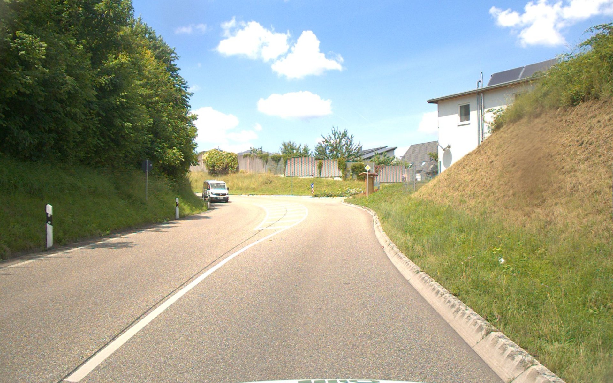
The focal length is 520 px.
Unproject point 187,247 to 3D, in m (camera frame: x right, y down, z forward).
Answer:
(-3.21, 1.45, 13.32)

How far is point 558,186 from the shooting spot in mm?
10434

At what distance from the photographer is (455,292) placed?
702 cm

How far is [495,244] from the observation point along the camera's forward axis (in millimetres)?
9634

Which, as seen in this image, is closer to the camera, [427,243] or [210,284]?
[210,284]

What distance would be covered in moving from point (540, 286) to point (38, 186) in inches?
598

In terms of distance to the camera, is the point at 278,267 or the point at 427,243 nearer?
the point at 278,267

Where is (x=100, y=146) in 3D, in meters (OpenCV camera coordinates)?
(-9.87, -1.85, 24.13)

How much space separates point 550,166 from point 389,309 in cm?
729

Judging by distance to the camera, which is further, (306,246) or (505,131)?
(505,131)

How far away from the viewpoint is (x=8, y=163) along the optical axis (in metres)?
16.1

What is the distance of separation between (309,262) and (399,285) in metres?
2.94

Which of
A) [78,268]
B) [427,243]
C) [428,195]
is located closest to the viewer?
[78,268]

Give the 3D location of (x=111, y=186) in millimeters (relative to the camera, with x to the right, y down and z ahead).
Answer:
(-8925, -93, 22971)

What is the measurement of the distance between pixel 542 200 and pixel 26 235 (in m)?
12.1

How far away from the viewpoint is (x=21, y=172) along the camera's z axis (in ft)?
52.3

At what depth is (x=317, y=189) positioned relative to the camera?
259 feet

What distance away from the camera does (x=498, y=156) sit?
54.1 ft

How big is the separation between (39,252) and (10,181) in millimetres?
4630

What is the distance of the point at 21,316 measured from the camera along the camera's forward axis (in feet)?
19.7

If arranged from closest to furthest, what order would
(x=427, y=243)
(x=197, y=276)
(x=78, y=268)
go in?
1. (x=197, y=276)
2. (x=78, y=268)
3. (x=427, y=243)

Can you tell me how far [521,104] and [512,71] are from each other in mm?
14058

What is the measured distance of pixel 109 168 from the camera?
25221 mm
